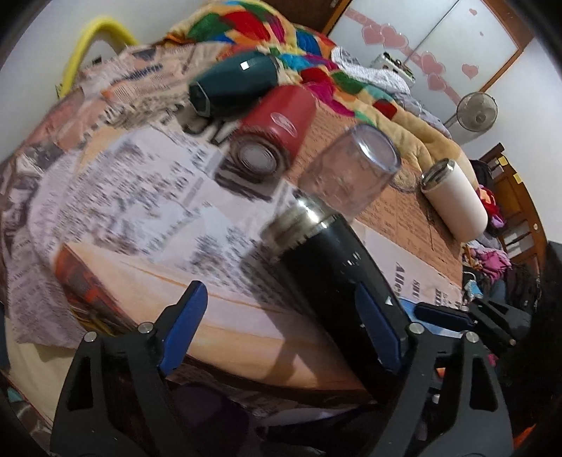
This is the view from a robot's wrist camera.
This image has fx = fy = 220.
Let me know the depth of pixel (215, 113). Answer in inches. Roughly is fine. 8
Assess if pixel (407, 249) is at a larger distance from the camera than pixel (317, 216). yes
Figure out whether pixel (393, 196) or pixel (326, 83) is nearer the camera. pixel (393, 196)
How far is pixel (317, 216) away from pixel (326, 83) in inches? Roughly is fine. 21
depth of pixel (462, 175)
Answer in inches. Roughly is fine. 10
